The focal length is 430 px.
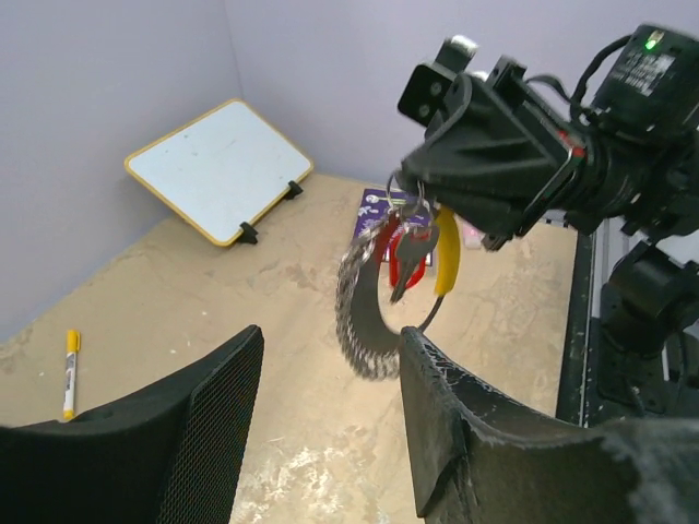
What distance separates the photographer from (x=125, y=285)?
2.154ft

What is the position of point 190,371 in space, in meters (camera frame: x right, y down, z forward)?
(-0.038, 0.025, 0.098)

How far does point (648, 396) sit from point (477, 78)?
0.432 metres

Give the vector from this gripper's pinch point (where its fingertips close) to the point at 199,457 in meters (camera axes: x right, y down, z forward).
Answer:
(-0.024, 0.014, -0.062)

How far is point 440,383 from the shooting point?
0.092 m

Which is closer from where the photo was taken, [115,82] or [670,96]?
[670,96]

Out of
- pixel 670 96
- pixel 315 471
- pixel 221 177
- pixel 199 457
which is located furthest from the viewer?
pixel 221 177

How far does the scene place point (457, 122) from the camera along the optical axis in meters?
0.229

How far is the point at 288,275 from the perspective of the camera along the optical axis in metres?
0.663

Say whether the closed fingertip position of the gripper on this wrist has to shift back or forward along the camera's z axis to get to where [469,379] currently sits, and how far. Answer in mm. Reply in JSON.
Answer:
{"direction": "back", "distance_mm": 52}

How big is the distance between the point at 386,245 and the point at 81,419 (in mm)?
153

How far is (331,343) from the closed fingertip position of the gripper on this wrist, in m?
0.424

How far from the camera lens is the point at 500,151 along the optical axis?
0.724 feet

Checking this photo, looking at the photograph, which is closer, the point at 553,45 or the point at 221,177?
the point at 553,45

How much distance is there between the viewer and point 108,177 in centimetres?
67.5

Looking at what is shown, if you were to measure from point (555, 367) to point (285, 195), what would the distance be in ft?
1.799

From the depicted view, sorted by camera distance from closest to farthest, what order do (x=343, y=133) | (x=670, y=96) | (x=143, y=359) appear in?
(x=670, y=96)
(x=143, y=359)
(x=343, y=133)

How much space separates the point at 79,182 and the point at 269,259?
304 millimetres

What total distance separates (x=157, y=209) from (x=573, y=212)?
71.1 centimetres

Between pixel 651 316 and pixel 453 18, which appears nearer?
pixel 651 316

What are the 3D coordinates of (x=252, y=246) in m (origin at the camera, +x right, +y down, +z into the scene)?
(-0.173, -0.033, 0.719)

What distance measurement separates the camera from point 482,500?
0.061m

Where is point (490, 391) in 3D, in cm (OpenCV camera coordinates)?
(2.9, 2.6, 8.9)

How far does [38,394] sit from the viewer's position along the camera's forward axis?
0.518 metres

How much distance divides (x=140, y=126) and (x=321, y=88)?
0.337 metres

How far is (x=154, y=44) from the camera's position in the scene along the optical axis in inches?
27.11

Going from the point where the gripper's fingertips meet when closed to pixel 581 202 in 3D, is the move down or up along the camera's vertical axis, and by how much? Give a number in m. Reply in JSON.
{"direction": "up", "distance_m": 0.066}
